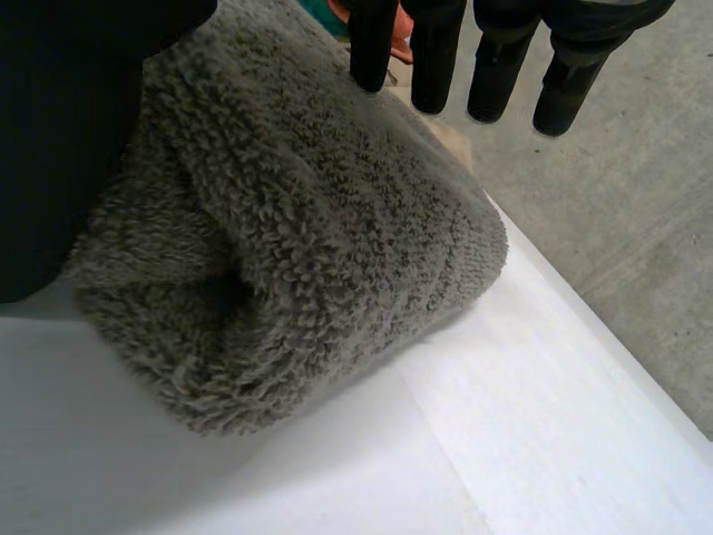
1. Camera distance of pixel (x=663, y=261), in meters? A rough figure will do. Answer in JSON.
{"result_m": 0.56}
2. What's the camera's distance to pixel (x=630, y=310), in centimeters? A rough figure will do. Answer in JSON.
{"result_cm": 58}
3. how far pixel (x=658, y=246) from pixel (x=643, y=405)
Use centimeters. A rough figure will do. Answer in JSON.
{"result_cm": 28}
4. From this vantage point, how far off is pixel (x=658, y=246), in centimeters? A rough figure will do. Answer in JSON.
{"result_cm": 56}
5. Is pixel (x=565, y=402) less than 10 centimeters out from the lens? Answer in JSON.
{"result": false}
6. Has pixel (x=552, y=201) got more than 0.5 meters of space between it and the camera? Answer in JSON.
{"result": true}
